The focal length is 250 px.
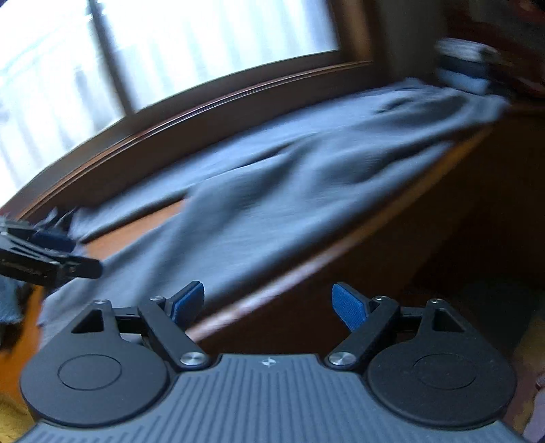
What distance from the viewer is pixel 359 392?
4.7 cm

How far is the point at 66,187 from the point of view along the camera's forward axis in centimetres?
37.8

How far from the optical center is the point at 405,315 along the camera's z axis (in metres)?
0.084

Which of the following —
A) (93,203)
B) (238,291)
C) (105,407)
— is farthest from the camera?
(93,203)

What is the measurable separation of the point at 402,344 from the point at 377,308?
0.026 m

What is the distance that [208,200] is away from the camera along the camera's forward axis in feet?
0.842

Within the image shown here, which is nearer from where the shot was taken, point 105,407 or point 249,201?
point 105,407

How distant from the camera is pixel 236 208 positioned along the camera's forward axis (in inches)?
9.94

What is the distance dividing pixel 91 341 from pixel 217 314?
12.0 cm

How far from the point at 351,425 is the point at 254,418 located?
0.019 meters

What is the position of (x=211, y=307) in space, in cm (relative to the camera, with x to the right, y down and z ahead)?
(-4.8, 5.2, 17.6)

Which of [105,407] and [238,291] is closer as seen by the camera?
[105,407]

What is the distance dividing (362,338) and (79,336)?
8.8cm

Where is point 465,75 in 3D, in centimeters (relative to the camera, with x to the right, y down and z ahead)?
(62.6, -53.5, 53.7)

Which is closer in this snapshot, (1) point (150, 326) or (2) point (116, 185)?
(1) point (150, 326)

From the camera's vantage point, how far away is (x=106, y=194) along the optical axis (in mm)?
433

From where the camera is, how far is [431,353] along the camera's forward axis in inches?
2.17

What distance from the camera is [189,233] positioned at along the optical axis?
23.7cm

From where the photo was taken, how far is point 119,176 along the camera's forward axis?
433 millimetres

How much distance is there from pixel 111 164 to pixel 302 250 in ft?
1.460

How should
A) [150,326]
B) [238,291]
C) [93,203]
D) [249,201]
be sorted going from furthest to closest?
1. [93,203]
2. [249,201]
3. [238,291]
4. [150,326]

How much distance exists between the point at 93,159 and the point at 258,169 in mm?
409

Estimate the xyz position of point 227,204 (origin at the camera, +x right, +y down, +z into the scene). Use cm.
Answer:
(-5.1, -3.2, 25.4)
